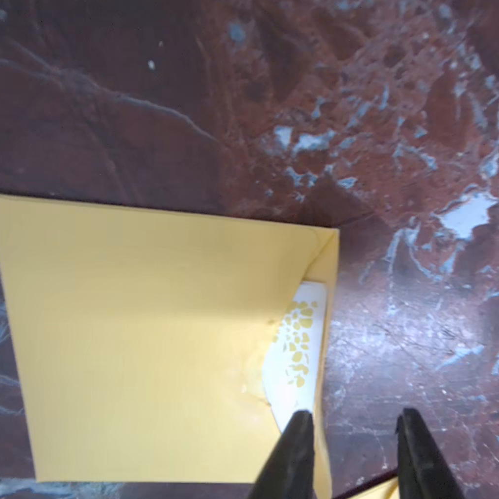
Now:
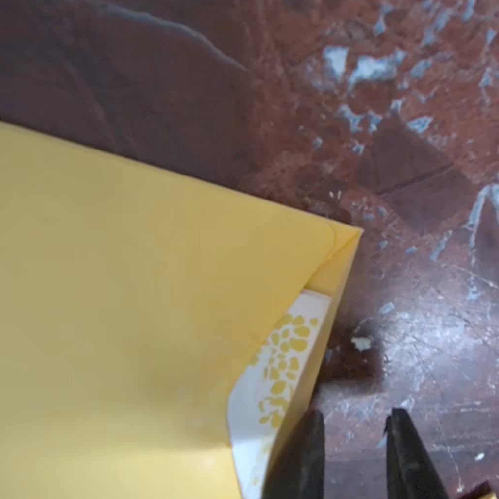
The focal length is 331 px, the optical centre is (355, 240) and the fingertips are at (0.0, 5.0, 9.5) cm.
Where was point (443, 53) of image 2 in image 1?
[364, 132]
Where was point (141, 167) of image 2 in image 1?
[150, 212]
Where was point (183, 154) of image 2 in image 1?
[169, 197]
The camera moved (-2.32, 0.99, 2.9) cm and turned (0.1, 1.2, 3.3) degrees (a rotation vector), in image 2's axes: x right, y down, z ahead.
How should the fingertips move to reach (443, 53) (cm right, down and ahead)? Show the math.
In image 1: (364, 132)
Lens distortion: small
With the camera's turn undone = (364, 132) rotated by (-0.1, -1.2, -3.3) degrees = (351, 133)
Parallax in x = 351 − 443 = -92 px
Pixels from centre = 351 − 355 = -4 px
Depth = (focal length × move right − pixels from centre × move ahead) / parallax = (331 × (-2.32) − (-4) × 2.9) / (-92) = (-767.92 − (-11.6)) / (-92) = -756.32 / (-92) = 8.2 cm
Right of the camera ≈ 2.2 cm
Down from the camera ≈ -4.4 cm
Offset = (right, down, depth) − fingertips = (2.2, -4.4, 8.2) − (0.0, 5.0, 9.5) = (2.2, -9.4, -1.3) cm
If I closed now, would that point be between the fingertips? no
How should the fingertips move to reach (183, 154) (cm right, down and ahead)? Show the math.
In image 1: (169, 197)
Lens distortion: small
With the camera's turn undone = (169, 197) rotated by (-0.1, -1.2, -3.3) degrees = (158, 208)
Parallax in y = 208 − 154 = 54 px
Pixels from centre = 208 − 240 = -32 px
Depth = (focal length × move down − pixels from centre × move ahead) / parallax = (331 × 0.99 − (-32) × 2.9) / 54 = (327.69 − (-92.8)) / 54 = 420.49 / 54 = 7.8 cm
Right of the camera = (x − centre x) × depth / focal length = (183 − 355) × 7.8 / 331 = -4.1 cm
Down from the camera = (y − centre y) × depth / focal length = (154 − 240) × 7.8 / 331 = -2.0 cm
Offset = (right, down, depth) − fingertips = (-4.1, -2.0, 7.8) − (0.0, 5.0, 9.5) = (-4.1, -7.0, -1.7) cm
If I closed now, would that point be between the fingertips? no
